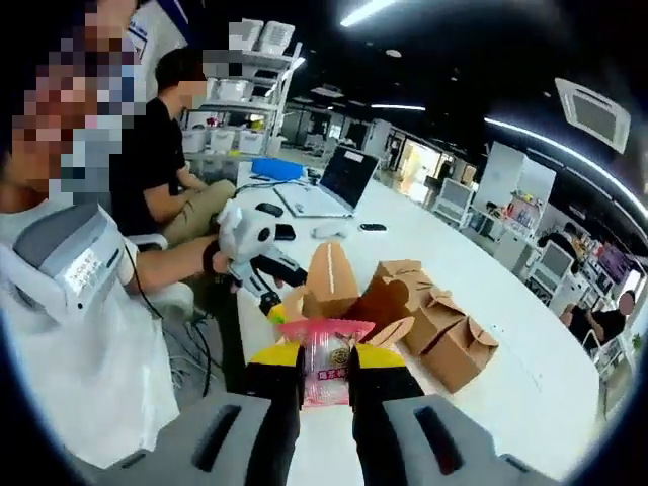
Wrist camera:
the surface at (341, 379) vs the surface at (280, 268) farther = surface at (280, 268)
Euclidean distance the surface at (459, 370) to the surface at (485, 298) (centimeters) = 42.0
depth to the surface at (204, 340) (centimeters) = 35.9
